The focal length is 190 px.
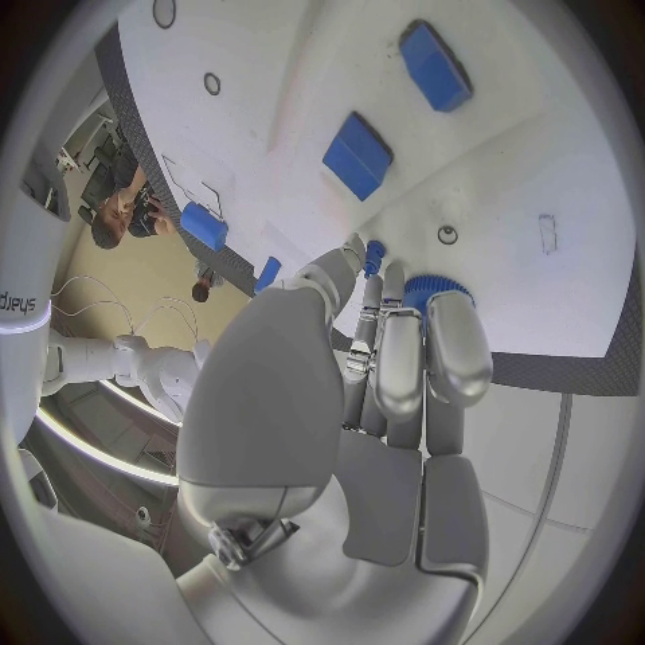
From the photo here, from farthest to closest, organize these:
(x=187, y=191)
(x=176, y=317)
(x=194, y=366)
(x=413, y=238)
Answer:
1. (x=176, y=317)
2. (x=194, y=366)
3. (x=187, y=191)
4. (x=413, y=238)

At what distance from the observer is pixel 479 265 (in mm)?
86

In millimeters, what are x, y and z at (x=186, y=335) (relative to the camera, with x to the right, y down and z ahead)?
(-2126, 136, 2308)

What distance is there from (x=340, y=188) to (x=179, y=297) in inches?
123.94

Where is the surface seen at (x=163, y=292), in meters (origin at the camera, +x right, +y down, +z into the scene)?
(-2.487, -0.390, 2.133)

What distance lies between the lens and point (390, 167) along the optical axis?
0.213 feet

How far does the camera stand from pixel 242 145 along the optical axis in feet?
0.29

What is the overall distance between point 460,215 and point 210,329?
2895mm

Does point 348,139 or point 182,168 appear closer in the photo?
point 348,139

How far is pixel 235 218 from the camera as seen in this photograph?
0.18m

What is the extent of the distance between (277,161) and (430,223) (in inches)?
3.71

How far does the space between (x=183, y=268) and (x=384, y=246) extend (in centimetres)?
323.3

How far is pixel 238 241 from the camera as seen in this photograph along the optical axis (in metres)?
0.24

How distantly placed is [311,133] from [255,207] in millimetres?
99

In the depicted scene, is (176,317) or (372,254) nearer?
(372,254)

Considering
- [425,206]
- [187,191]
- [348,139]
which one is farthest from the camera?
[187,191]

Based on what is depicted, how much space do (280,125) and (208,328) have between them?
284.7cm

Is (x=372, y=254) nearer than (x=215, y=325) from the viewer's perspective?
Yes

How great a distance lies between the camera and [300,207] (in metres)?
0.12

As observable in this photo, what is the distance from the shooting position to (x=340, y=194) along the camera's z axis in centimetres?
9.7

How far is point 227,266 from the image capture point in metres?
0.45

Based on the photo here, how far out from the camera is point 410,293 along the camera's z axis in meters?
0.14

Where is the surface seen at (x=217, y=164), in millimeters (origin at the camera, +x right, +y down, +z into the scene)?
(-87, -102, 110)
